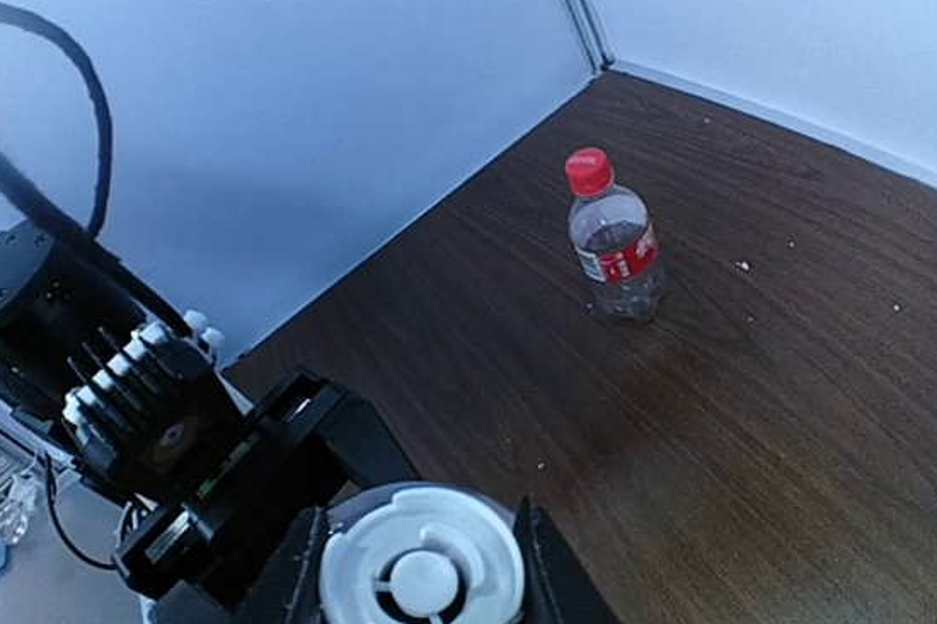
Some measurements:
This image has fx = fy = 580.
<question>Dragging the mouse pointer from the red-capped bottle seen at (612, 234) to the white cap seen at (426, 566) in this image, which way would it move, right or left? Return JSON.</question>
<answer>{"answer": "left"}</answer>
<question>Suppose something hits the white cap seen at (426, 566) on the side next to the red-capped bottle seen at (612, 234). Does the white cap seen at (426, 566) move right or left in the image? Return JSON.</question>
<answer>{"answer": "left"}</answer>
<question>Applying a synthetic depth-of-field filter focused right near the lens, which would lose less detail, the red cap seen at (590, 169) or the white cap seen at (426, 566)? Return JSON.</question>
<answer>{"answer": "the white cap"}</answer>
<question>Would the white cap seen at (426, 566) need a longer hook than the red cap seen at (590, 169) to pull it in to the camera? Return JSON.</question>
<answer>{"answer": "no"}</answer>
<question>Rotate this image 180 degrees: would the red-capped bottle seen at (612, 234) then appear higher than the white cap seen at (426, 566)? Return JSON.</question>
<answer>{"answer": "no"}</answer>
